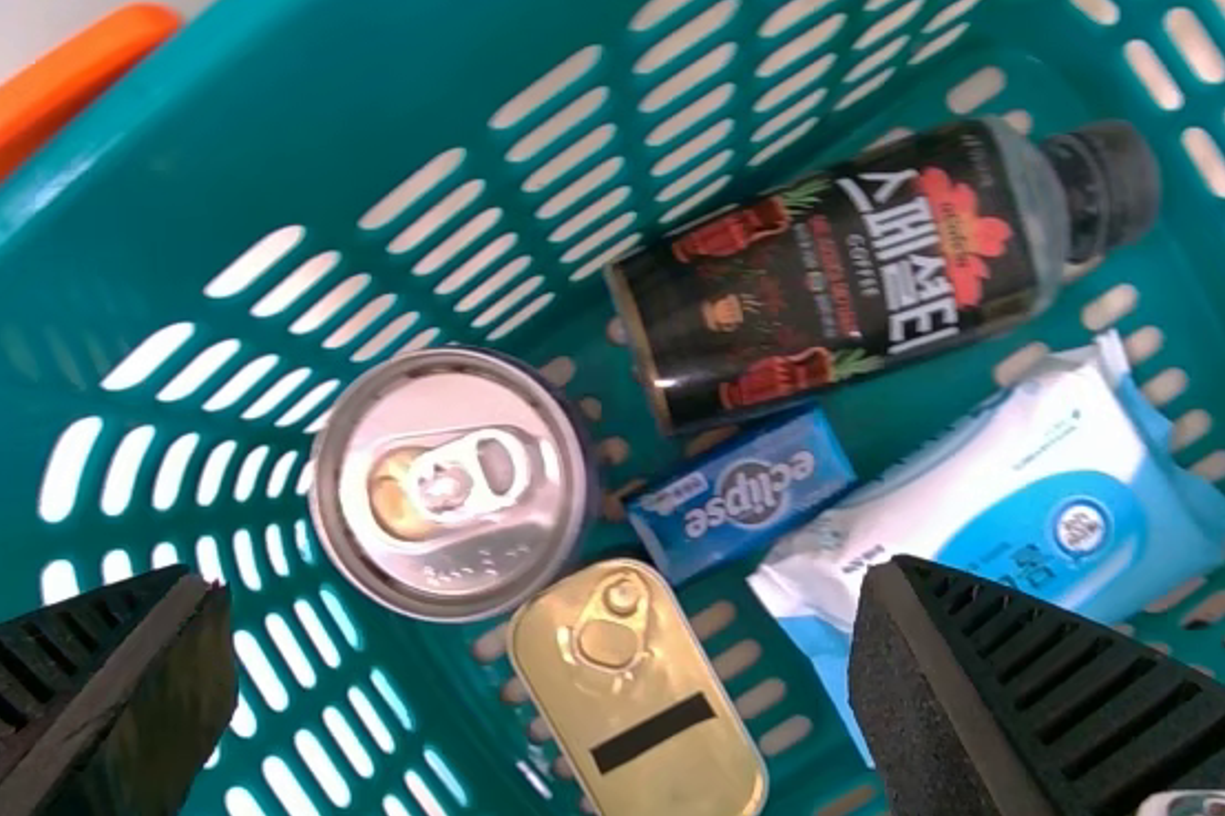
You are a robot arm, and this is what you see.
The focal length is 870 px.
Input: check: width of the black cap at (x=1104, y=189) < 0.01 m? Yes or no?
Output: No
